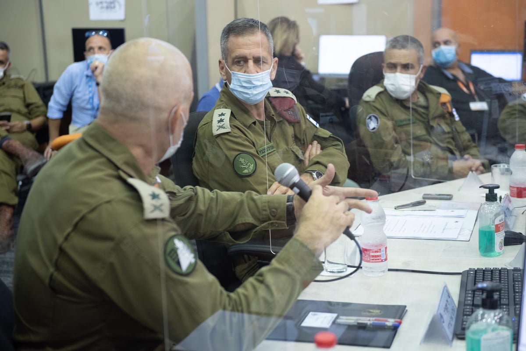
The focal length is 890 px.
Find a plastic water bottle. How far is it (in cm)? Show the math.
Location: (373, 239)
Endpoints: (373, 197), (374, 275)
Apparent size = sqrt((374 - 373)^2 + (275 - 197)^2) = 78 px
True size: about 21.0 cm
Distance from the camera = focal length * true size / apparent size = 890 * 21.0 / 78 = 239.6 cm
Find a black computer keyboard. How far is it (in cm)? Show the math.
Location: (476, 296)
Endpoints: (456, 310), (521, 280)
Apparent size = sqrt((521 - 456)^2 + (310 - 280)^2) = 72 px
True size: about 17.5 cm
Distance from the camera = focal length * true size / apparent size = 890 * 17.5 / 72 = 216.3 cm
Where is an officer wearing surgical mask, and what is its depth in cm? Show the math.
Location: (259, 125)
Endpoints: (238, 20), (255, 271)
Apparent size = sqrt((255 - 238)^2 + (271 - 20)^2) = 252 px
True size: about 71.1 cm
Distance from the camera = focal length * true size / apparent size = 890 * 71.1 / 252 = 251.1 cm
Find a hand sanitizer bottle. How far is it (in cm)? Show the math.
Location: (491, 224)
Endpoints: (491, 184), (491, 256)
Apparent size = 256 - 184 = 72 px
True size: about 20.3 cm
Distance from the camera = focal length * true size / apparent size = 890 * 20.3 / 72 = 250.9 cm
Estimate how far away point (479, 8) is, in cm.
300.8
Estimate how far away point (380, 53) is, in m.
2.95
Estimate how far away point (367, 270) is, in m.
2.38
